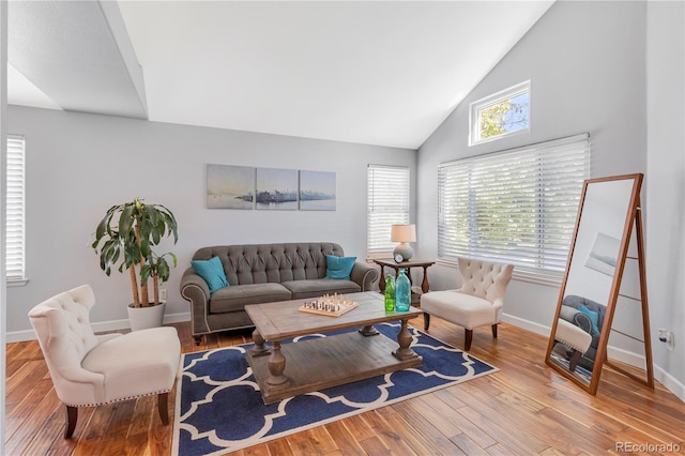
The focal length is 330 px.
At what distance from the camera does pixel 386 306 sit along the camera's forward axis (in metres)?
2.84

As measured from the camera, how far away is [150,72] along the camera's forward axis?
3271mm

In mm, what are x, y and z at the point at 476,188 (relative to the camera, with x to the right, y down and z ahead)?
(1771, -515, 4340)

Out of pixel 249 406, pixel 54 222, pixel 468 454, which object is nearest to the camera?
pixel 468 454

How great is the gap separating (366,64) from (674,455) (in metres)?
3.87

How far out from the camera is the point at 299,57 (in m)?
3.37

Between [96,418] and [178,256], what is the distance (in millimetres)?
2193

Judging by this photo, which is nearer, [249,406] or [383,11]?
[249,406]

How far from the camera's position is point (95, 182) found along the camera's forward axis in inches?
147

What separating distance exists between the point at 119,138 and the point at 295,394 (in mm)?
3485

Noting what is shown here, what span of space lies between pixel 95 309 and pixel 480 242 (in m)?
4.72

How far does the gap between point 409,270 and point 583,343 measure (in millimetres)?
2320

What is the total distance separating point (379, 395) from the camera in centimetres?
236

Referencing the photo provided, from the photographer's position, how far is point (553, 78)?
11.3 feet

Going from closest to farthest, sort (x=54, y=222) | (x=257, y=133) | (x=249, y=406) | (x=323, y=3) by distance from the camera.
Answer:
1. (x=249, y=406)
2. (x=323, y=3)
3. (x=54, y=222)
4. (x=257, y=133)

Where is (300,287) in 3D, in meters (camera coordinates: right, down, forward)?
(-0.50, 0.70, 3.86)

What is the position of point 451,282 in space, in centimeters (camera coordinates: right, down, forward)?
(156, 78, 473)

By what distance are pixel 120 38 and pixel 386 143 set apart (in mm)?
3657

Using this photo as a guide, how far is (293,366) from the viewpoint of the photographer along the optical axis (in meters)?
2.67

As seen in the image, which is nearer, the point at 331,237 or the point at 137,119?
the point at 137,119

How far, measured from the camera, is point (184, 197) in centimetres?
411

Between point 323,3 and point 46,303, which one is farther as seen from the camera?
point 323,3

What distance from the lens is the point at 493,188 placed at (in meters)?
4.10
